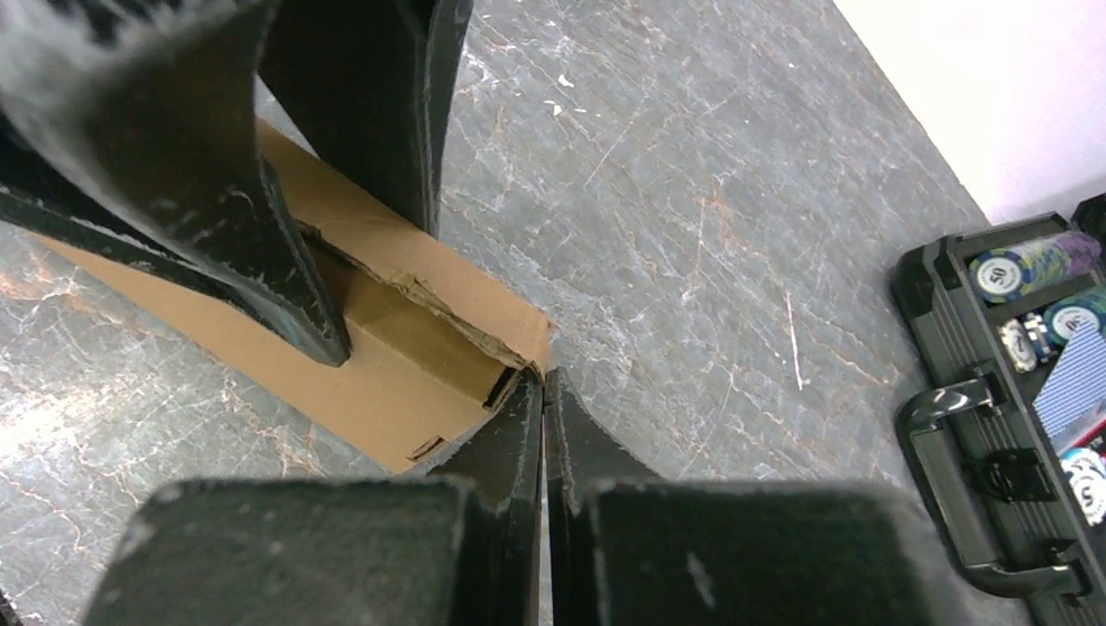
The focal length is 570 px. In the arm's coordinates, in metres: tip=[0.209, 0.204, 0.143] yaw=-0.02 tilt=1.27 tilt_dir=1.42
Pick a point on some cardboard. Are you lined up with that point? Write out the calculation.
Cardboard: pixel (448, 333)
Where the gripper would land if lowered vertically: (432, 442)
Offset right in the image: about -0.028 m (as if seen from straight overhead; perspective puts the point's pixel right of the landing spot)
Offset up in the image: about 0.006 m
Image right, in the arm's axes = (cos(yaw), sin(yaw)) = (cos(-0.02), sin(-0.02)) = (1.000, -0.020)
Image up, in the arm's axes = (-sin(yaw), cos(yaw)) = (0.020, 1.000)
Move = offset right * image right + offset up * image up = -0.028 * (1.000, -0.020) + 0.006 * (0.020, 1.000) = (-0.028, 0.007) m
New position = tip + move = (0.209, 0.204) + (-0.028, 0.007) = (0.181, 0.211) m
Length of the move = sqrt((-0.028)^2 + 0.007^2) = 0.029 m
Lined up (within 0.02 m)? 0.029 >= 0.02, so no
